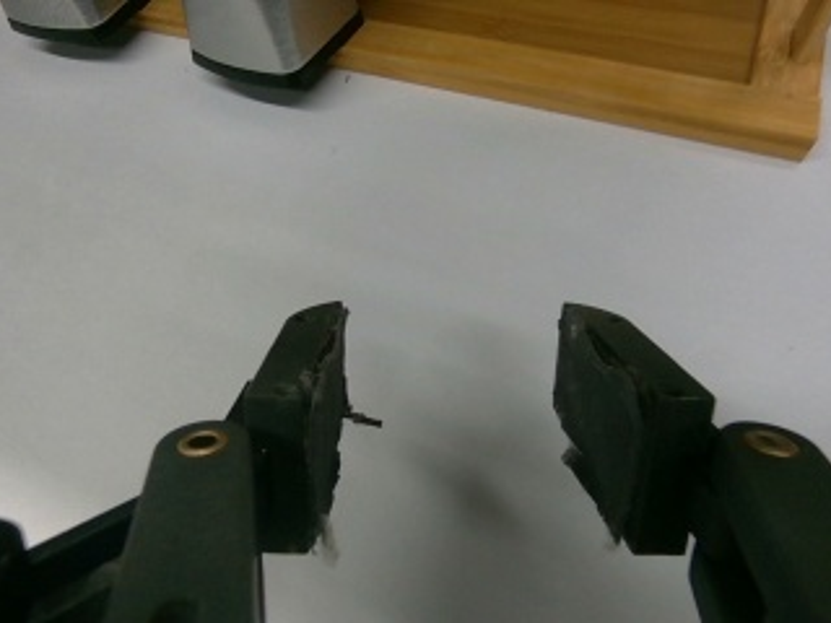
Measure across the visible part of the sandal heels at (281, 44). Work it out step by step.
Actual span: about 5.5 cm
Endpoints: (190, 44), (344, 44)
Span in the image = 344 - 190 = 154 px
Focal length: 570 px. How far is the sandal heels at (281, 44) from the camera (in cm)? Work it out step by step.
Depth = focal length * actual span / span in the image = 570 * 5.5 / 154 = 20.4 cm
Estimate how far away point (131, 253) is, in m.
0.182
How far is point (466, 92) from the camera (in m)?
0.204
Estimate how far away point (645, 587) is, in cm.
11.9
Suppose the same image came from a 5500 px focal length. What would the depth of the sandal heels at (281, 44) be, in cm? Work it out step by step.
Depth = focal length * actual span / span in the image = 5500 * 5.5 / 154 = 196.4 cm
